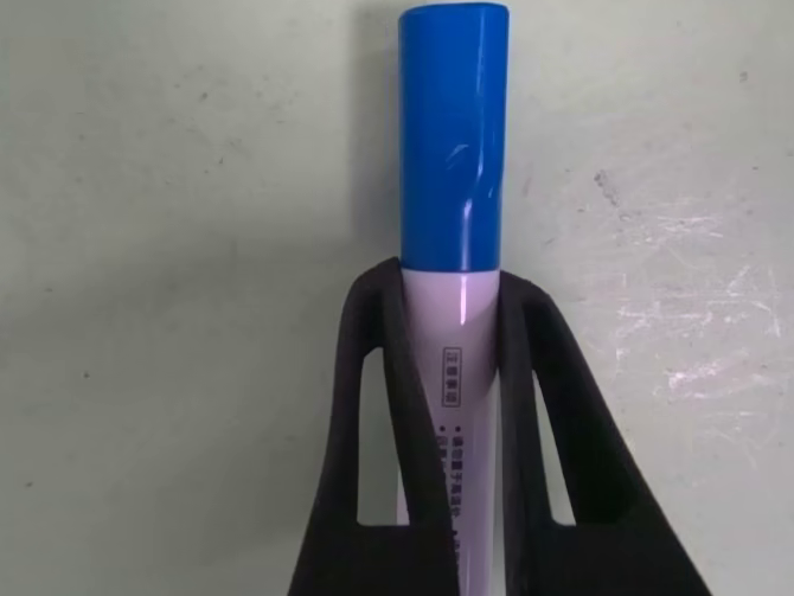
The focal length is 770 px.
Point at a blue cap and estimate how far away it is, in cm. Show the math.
Position in the image: (454, 34)
Edge pixels: (453, 4), (453, 271)
Span in pixels = 271 - 4 = 267 px
Actual span: about 4.6 cm
Distance = focal length * actual span / span in pixels = 770 * 4.6 / 267 = 13.3 cm
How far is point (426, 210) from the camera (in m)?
0.140
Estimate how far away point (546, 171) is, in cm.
13.1
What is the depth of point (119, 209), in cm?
13.1
